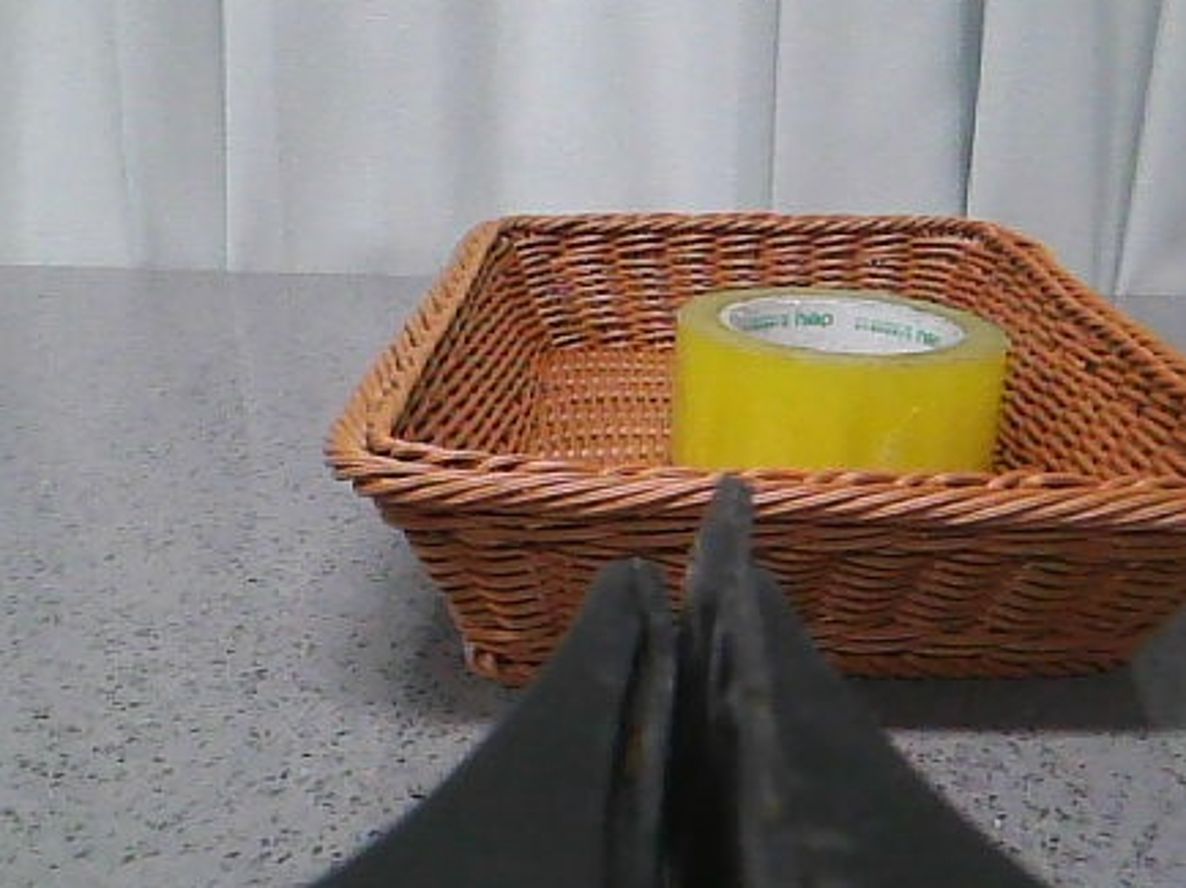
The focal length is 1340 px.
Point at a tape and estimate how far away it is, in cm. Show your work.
Pixel: (837, 381)
Endpoints: (673, 376), (1006, 383)
Size in pixels = sqrt((1006 - 673)^2 + (383 - 376)^2) = 333 px
True size: about 10.7 cm
Distance = focal length * true size / size in pixels = 1340 * 10.7 / 333 = 43.1 cm
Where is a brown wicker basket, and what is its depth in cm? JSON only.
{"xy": [638, 482], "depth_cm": 30.0}
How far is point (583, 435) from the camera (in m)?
0.51
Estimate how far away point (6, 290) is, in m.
0.75
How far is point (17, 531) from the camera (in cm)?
43.1
